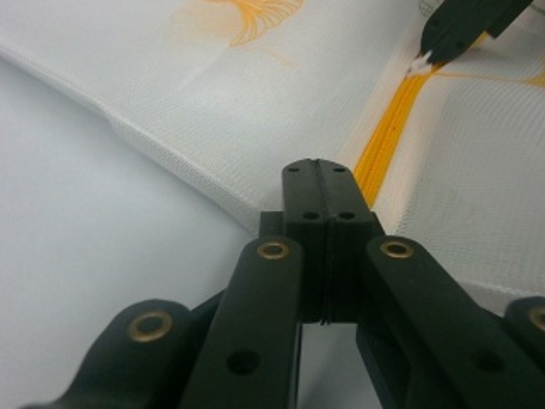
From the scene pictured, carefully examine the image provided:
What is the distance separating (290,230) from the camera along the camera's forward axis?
0.07m

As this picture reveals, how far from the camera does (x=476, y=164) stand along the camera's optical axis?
0.382ft

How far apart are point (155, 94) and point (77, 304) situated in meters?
0.07

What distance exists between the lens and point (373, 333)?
0.07 metres

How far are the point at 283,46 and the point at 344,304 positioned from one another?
11.0 centimetres

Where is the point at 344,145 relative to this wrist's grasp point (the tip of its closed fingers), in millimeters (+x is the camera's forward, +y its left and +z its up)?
(13, -14, 15)

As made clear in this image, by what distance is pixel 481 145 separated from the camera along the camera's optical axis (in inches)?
4.74

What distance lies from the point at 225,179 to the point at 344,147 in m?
0.04

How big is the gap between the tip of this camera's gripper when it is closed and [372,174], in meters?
0.02

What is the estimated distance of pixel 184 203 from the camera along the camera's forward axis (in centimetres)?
11.6

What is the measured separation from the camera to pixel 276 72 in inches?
5.47

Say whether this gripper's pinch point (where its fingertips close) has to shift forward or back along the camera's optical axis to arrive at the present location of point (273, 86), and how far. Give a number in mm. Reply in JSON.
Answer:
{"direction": "forward", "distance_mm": 28}

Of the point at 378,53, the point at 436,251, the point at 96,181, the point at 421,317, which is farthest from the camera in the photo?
the point at 378,53

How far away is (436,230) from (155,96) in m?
0.10

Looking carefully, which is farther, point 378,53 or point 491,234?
point 378,53

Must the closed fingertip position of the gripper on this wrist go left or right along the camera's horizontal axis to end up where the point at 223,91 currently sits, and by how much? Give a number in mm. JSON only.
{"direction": "left", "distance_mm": 27}

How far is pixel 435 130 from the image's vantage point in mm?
125

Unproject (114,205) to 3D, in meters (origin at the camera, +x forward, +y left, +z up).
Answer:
(0.117, 0.049, 0.000)

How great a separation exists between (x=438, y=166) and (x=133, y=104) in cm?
10.3

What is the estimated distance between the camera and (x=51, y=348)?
0.314 ft

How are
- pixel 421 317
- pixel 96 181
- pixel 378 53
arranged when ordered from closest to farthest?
1. pixel 421 317
2. pixel 96 181
3. pixel 378 53

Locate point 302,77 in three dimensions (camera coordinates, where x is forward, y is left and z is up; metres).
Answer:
(0.138, -0.011, 0.048)

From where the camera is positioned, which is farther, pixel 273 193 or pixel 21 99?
pixel 21 99

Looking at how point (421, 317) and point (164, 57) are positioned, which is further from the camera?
point (164, 57)

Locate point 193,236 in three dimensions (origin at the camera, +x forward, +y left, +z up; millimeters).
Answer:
(112, 24, -9)

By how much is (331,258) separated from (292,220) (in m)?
0.01

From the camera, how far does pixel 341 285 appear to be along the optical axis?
7.1 cm
